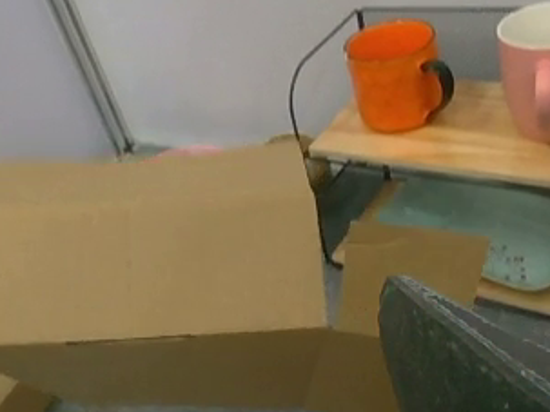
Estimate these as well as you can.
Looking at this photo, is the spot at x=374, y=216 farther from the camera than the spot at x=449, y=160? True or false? true
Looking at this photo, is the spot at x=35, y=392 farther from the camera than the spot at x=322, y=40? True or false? false
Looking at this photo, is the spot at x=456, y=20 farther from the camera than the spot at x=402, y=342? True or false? true
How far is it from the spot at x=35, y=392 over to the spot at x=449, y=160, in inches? 19.4 inches
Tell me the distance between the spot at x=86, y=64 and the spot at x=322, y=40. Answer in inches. 17.8 inches
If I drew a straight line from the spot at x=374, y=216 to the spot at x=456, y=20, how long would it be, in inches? 9.3 inches
